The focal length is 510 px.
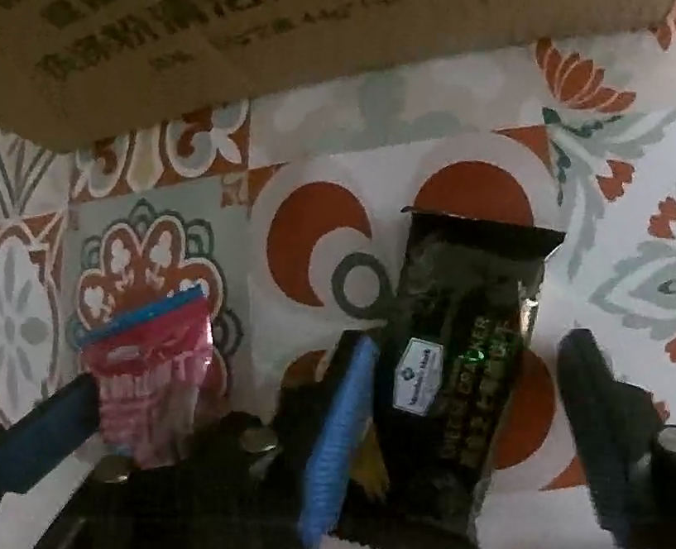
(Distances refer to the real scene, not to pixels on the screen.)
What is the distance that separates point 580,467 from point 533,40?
0.384 feet

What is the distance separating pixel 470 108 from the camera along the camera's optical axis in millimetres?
132

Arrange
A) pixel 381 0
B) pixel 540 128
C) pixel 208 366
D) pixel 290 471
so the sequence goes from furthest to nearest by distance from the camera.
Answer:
pixel 208 366, pixel 540 128, pixel 381 0, pixel 290 471

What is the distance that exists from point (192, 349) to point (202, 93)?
76mm

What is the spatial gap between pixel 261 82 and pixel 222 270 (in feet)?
0.188

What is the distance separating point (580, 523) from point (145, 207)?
166mm

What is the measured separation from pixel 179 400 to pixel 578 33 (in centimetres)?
15.2

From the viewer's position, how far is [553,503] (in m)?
0.114

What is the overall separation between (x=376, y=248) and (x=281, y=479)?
2.90 inches

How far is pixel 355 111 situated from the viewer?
0.475 feet

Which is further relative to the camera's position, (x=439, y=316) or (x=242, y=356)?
(x=242, y=356)

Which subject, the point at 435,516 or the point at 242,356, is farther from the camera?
the point at 242,356

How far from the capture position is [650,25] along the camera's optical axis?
0.359 ft

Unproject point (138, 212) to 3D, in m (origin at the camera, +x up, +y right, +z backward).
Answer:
(0.020, -0.072, -0.171)

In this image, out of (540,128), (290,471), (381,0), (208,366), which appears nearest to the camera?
(290,471)

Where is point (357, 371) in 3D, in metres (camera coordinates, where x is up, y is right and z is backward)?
(-0.021, 0.004, -0.109)

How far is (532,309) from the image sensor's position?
11.5 cm

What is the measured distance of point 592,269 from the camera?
0.382 feet

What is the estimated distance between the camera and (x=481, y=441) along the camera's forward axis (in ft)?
0.368

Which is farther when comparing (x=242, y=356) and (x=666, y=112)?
(x=242, y=356)

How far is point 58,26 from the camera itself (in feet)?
0.335

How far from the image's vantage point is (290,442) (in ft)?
0.288

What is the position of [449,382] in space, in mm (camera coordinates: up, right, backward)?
(-26, 25, -117)
